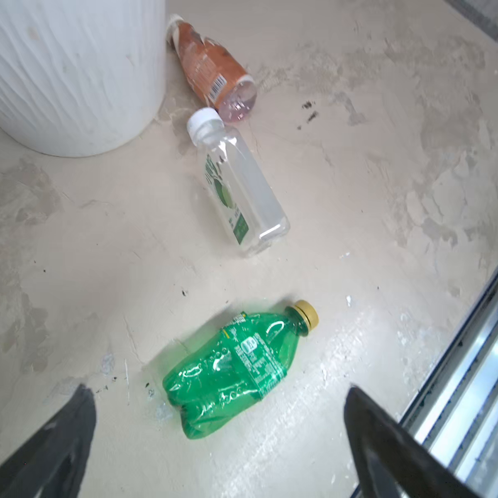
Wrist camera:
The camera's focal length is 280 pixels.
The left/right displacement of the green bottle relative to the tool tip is 0.7 cm right.
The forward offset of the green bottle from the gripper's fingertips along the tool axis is 10.8 cm.
